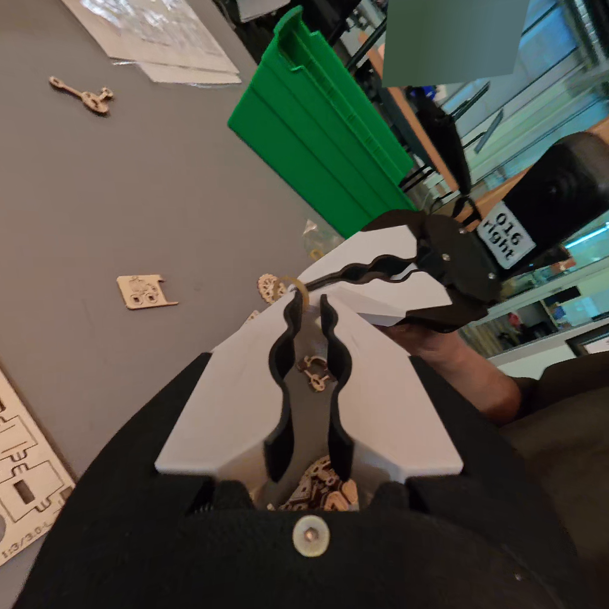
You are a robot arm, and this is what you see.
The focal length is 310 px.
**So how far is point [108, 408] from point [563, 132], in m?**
6.843 m

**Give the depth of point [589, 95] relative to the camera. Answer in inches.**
184.8 in

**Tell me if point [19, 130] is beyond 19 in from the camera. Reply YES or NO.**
NO

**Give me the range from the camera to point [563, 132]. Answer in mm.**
4887 mm

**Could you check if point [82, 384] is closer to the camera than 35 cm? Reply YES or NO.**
YES

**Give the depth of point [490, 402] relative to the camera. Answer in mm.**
334 mm

